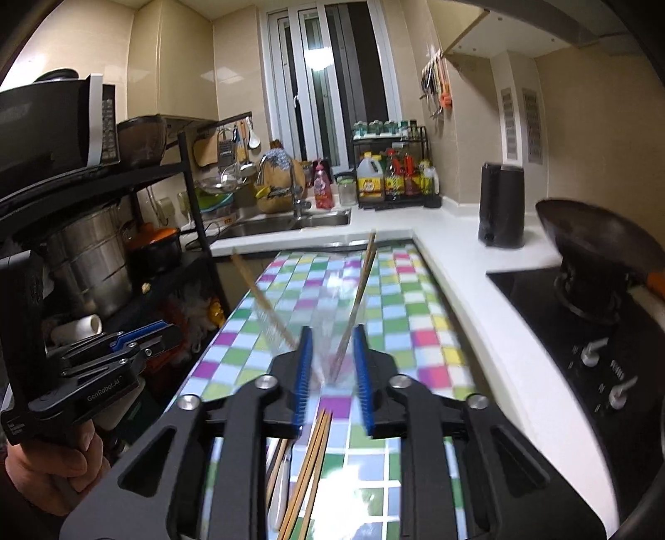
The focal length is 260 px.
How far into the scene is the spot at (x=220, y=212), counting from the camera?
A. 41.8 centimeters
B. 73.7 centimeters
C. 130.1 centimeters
C.
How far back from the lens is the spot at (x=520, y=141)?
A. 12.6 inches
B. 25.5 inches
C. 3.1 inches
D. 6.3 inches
B.
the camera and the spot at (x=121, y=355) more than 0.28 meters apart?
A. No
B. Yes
A.
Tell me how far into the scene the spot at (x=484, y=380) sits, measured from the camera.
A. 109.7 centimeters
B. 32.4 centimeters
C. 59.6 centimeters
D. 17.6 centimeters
B.
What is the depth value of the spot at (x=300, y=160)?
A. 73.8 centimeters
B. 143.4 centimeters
B.
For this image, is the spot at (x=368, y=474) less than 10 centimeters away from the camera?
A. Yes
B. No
B.
